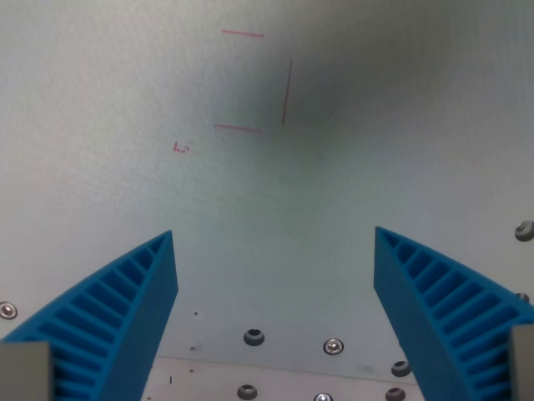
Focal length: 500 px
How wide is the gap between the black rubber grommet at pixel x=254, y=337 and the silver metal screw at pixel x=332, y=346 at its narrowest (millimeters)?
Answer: 53 mm
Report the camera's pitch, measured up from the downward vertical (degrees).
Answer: 22°
